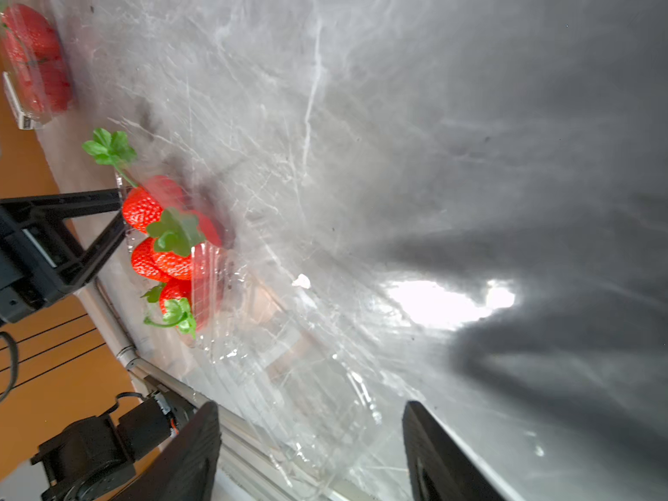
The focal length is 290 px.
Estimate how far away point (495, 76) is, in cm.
7.3
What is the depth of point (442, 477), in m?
0.068
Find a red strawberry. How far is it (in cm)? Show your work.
Location: (143, 264)
Edges: (139, 245), (155, 280)
Size in the image = sqrt((155 - 139)^2 + (280 - 245)^2) = 38 px
Physical size ≈ 2.7 cm
Depth = focal length * physical size / size in the image = 290 * 2.7 / 38 = 20.6 cm
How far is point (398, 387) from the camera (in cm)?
12.5
